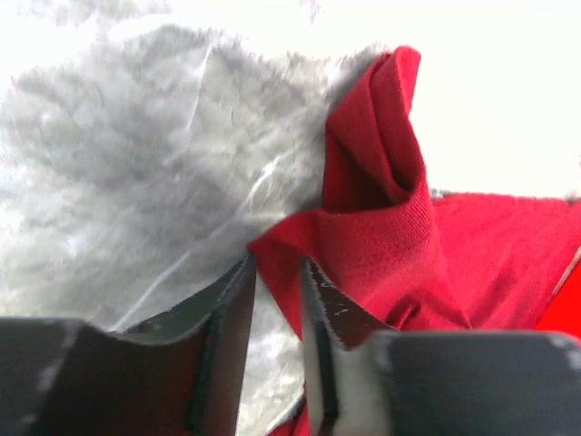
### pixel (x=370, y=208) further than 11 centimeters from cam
yes

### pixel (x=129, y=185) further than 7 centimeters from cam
yes

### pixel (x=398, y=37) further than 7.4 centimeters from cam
yes

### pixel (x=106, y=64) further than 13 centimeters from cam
no

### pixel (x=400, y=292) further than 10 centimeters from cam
yes

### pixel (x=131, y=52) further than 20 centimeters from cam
no

